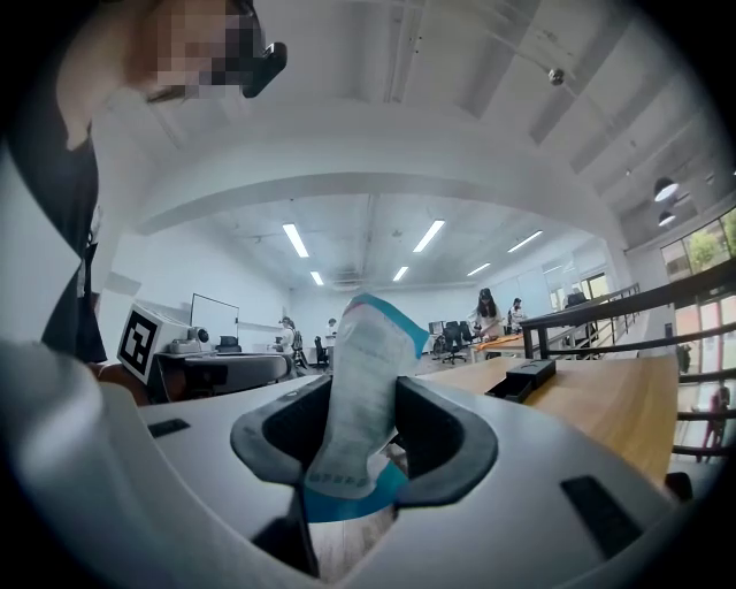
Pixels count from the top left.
(1) Now determine: the spot at pixel <504, 224> or the spot at pixel <309, 305>, which is farther from the camera?
Solution: The spot at pixel <309, 305>.
(2) how far past the spot at pixel <278, 196> is the spot at pixel <435, 214>, depth-wise
Solution: 8.7 feet.
(3) Less than 5 feet from the camera: is that where the spot at pixel <246, 231> is? (yes/no)
Solution: No.
(4) Is it the spot at pixel <262, 306> or the spot at pixel <460, 151> that's closer to the camera?
Solution: The spot at pixel <460, 151>.
(5) Checking: how far is the spot at pixel <309, 305> from the spot at pixel <435, 214>?
Solution: 17.7 feet.
(6) So how far is the spot at pixel <460, 151> from the spot at pixel <504, 224>?
Solution: 14.7 feet.
